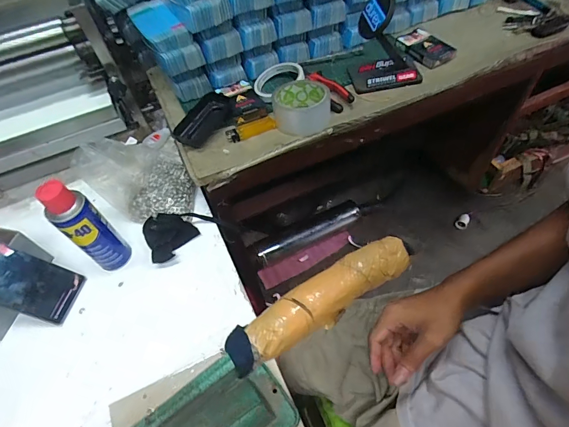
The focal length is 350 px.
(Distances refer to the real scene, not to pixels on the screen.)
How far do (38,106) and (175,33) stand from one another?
28.0 cm

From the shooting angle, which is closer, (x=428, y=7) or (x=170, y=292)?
(x=170, y=292)

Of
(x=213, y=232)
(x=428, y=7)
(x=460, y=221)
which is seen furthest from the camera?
(x=460, y=221)

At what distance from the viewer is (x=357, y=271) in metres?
0.233

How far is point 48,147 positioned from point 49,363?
1.122 ft

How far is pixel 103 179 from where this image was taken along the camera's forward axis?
55.4 cm

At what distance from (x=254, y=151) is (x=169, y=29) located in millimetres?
247

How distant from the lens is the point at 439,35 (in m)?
0.705

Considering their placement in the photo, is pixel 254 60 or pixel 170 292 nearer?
pixel 170 292

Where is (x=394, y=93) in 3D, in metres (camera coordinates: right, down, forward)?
(0.191, -0.208, 0.600)

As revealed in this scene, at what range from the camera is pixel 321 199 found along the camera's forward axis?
1.323 metres

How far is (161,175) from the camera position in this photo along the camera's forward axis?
60.1 centimetres

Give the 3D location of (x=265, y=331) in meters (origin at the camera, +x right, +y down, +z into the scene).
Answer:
(-0.012, 0.073, 0.213)

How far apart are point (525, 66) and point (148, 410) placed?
873 mm

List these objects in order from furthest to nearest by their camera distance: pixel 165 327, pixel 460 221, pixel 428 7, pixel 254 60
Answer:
pixel 460 221 > pixel 428 7 > pixel 254 60 > pixel 165 327

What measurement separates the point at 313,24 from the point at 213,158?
0.320 meters

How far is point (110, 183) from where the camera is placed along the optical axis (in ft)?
1.834

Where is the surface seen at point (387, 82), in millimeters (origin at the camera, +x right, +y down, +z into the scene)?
(184, -234, 617)

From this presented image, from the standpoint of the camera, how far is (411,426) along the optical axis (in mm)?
453

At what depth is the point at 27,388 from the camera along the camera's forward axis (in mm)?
459

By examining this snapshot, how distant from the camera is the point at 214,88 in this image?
63.7 centimetres

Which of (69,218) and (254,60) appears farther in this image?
(254,60)

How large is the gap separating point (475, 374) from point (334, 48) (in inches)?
23.20
